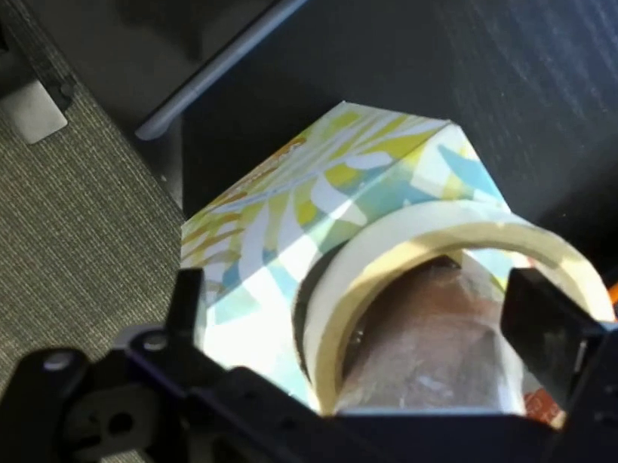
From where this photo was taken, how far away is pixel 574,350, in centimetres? 13.4 centimetres
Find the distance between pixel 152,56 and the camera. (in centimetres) 27.2 centimetres
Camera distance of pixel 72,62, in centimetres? 26.5 centimetres
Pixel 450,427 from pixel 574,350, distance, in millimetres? 53 millimetres
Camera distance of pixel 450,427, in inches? 3.8 inches
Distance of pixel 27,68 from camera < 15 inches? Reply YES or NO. NO
